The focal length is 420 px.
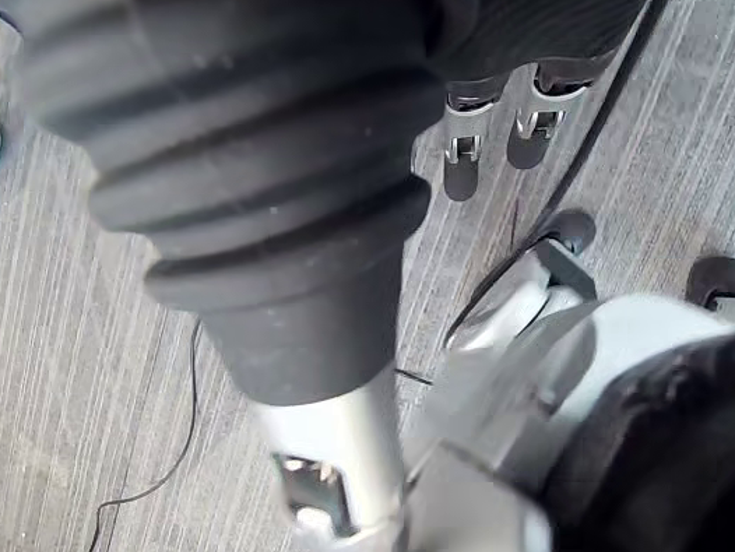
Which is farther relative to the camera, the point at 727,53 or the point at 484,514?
the point at 727,53

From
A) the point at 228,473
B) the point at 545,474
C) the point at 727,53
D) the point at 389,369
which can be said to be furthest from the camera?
the point at 228,473

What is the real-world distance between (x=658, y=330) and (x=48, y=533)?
3.756 ft

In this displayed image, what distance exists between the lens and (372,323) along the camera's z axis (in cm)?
6.7

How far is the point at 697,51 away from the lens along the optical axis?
0.554 m

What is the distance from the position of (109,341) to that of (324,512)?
0.864m

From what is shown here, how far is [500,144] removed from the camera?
23.52 inches

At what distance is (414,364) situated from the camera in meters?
0.655

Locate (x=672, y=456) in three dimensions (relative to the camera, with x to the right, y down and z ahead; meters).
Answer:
(0.063, 0.037, 0.088)

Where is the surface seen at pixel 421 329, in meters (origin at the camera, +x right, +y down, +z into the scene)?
(0.082, 0.082, 0.646)

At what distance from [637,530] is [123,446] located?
0.920 metres

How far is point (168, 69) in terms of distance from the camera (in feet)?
0.165

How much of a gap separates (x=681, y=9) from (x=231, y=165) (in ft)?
2.342

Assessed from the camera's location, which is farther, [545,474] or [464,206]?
[464,206]

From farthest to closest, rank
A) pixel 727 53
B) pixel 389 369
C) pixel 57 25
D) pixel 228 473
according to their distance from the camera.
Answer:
pixel 228 473
pixel 727 53
pixel 389 369
pixel 57 25

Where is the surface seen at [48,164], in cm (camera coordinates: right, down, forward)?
(-61.1, -21.4, 79.1)

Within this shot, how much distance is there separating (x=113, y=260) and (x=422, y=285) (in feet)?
1.888

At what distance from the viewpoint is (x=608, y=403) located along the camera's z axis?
0.376 feet

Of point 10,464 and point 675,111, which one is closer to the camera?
point 675,111

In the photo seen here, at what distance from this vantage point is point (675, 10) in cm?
55.0

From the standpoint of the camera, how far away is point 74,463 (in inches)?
31.59

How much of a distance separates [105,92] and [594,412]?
4.96 inches

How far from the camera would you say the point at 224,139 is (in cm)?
5.3
